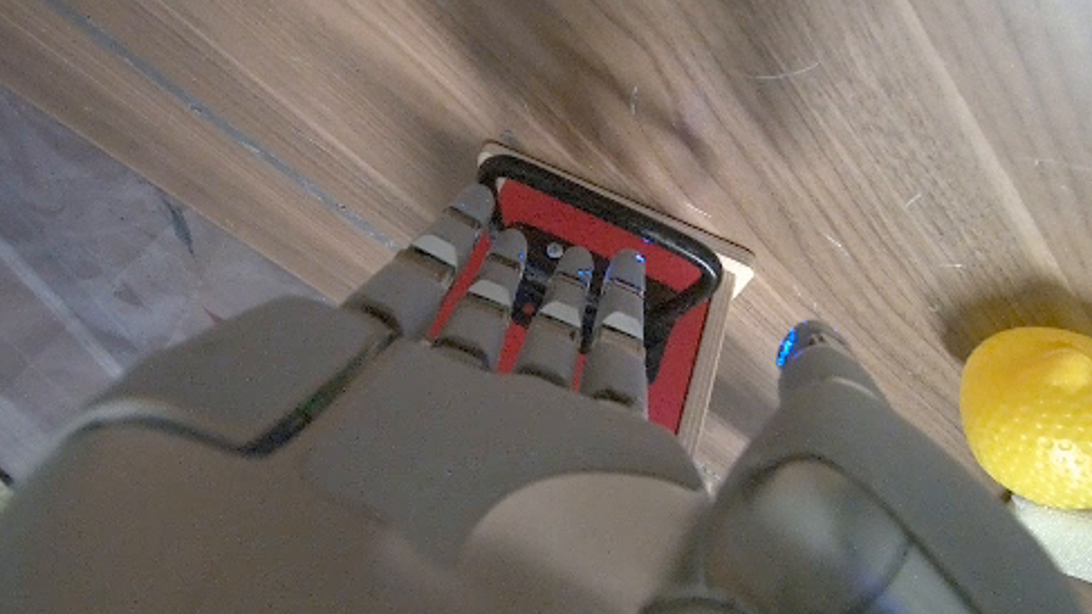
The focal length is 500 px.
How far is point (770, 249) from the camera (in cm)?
23.4
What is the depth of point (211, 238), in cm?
52.2
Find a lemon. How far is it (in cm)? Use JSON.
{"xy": [1050, 397], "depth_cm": 17.9}
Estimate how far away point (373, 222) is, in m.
0.377
